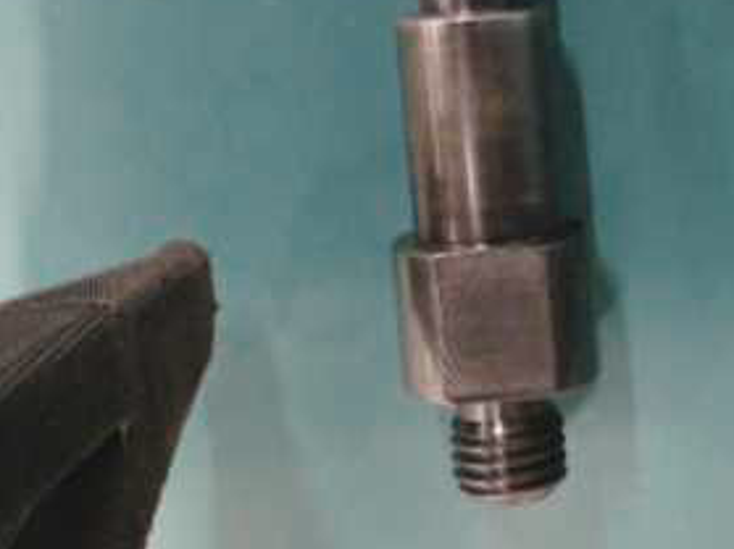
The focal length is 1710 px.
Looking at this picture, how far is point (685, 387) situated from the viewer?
0.621ft

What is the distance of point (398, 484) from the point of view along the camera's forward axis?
193 mm

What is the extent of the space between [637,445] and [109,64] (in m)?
0.071

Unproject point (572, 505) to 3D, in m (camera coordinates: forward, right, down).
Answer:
(0.194, 0.023, 0.026)

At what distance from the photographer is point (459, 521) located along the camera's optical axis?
7.64 inches

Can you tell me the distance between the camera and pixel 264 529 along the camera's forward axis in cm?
19.4

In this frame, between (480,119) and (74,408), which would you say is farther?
(480,119)

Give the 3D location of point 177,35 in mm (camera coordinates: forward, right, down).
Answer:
(180, -20, -25)

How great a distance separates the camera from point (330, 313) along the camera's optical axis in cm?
18.8

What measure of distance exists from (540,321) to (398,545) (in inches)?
1.42

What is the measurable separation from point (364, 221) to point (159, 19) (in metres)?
0.030

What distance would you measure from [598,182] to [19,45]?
0.204 feet

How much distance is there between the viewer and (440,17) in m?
0.170

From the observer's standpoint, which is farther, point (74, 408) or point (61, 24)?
point (61, 24)

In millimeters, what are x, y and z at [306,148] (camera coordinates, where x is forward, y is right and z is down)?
(183, -6, -13)

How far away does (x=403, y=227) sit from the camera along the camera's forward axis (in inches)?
7.28

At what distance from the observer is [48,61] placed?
181 millimetres

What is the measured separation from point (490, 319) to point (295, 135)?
2.9cm

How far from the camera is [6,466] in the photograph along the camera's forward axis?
0.109m

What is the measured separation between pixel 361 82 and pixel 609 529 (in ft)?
0.192
